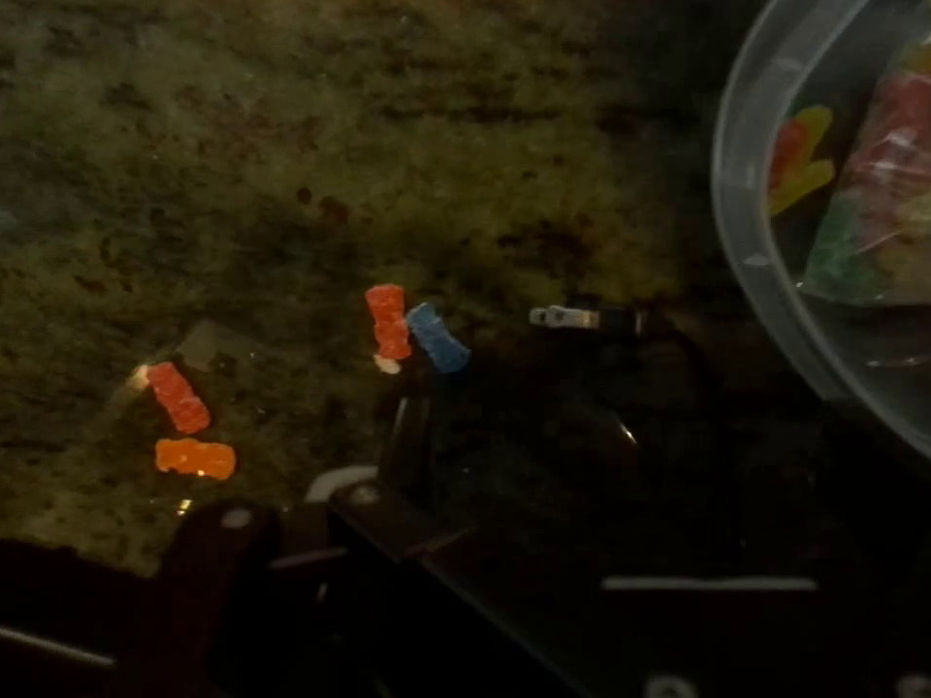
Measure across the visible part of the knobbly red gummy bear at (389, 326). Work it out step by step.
Real span: about 2.9 cm
Edge pixels: (383, 284), (394, 360)
Span in pixels = sqrt((394 - 383)^2 + (360 - 284)^2) = 77 px
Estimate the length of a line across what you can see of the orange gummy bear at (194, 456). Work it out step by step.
Real span: about 3.0 cm
Edge pixels: (155, 451), (236, 463)
Span in pixels = sqrt((236 - 155)^2 + (463 - 451)^2) = 82 px
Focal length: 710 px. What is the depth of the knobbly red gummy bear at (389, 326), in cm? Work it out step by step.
Distance from the camera = focal length * real span / span in pixels = 710 * 2.9 / 77 = 26.7 cm
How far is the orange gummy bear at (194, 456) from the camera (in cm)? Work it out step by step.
Distance from the camera = focal length * real span / span in pixels = 710 * 3.0 / 82 = 26.0 cm
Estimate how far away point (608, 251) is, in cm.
26.8
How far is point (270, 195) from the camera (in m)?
0.249
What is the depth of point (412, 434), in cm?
13.8
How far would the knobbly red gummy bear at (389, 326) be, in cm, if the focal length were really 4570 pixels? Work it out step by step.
Distance from the camera = focal length * real span / span in pixels = 4570 * 2.9 / 77 = 172.1 cm
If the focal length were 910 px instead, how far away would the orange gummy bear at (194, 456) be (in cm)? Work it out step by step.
Distance from the camera = focal length * real span / span in pixels = 910 * 3.0 / 82 = 33.3 cm
